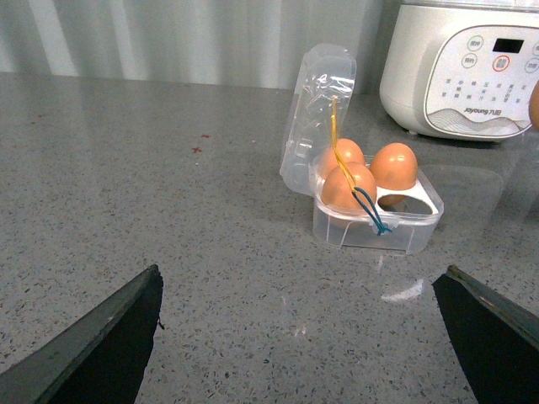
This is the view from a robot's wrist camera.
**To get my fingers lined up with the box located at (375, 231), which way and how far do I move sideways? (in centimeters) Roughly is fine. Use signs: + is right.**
7

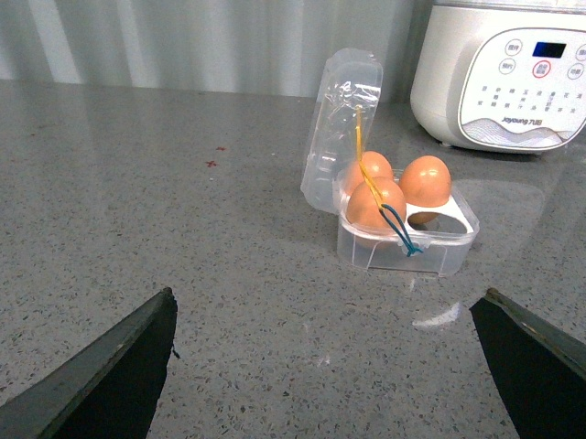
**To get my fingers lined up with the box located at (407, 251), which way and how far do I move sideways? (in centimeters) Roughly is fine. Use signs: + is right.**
7

